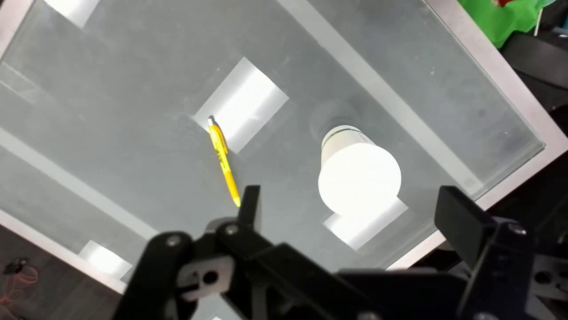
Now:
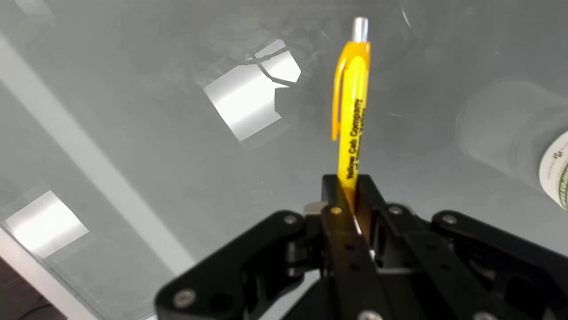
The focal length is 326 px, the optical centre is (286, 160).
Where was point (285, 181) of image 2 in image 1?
[208, 192]
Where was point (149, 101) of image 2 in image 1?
[130, 173]
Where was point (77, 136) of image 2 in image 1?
[103, 198]
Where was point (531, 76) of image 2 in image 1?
[296, 114]
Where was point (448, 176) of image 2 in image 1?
[284, 167]
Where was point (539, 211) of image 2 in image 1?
hidden
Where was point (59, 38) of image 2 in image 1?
[82, 157]
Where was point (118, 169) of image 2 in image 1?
[127, 208]
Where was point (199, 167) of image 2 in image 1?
[165, 197]
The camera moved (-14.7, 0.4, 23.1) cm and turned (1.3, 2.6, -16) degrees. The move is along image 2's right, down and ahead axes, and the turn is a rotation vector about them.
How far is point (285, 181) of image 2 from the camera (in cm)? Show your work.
Match in image 1: (208, 192)
Lens distortion: small
Without the rotation = (208, 192) rotated by (-1.3, -2.6, 16) degrees = (185, 175)
Parallax in x = 185 - 285 = -100 px
Pixels from centre = 185 - 286 = -101 px
Depth = (focal length · move right - pixels from centre · move ahead) / parallax = (326 · (-14.7) - (-101) · 23.1) / (-100) = (-4792.2 - (-2333.1)) / (-100) = -2459.1 / (-100) = 24.6 cm
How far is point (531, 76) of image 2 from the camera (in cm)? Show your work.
Match in image 1: (296, 114)
Lens distortion: small
Without the rotation = (296, 114) rotated by (-1.3, -2.6, 16) degrees = (293, 124)
Parallax in x = 293 - 531 = -238 px
Pixels from centre = 293 - 286 = 7 px
Depth = (focal length · move right - pixels from centre · move ahead) / parallax = (326 · (-14.7) - 7 · 23.1) / (-238) = (-4792.2 - 161.7) / (-238) = -4953.9 / (-238) = 20.8 cm
